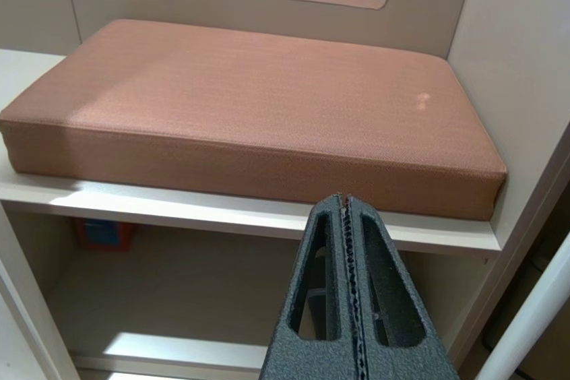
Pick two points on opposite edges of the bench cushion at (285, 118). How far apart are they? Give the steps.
True span: about 66.2 cm
Edge pixels: (23, 91), (490, 139)
Apparent span = sqrt((490 - 23)^2 + (139 - 91)^2) = 469 px
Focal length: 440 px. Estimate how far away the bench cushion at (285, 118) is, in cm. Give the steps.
Distance = focal length * true span / apparent span = 440 * 66.2 / 469 = 62.1 cm
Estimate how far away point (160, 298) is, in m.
0.900
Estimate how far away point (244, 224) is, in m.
0.579
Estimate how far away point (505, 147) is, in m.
0.595
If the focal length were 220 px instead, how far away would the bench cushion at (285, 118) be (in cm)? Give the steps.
Distance = focal length * true span / apparent span = 220 * 66.2 / 469 = 31.1 cm
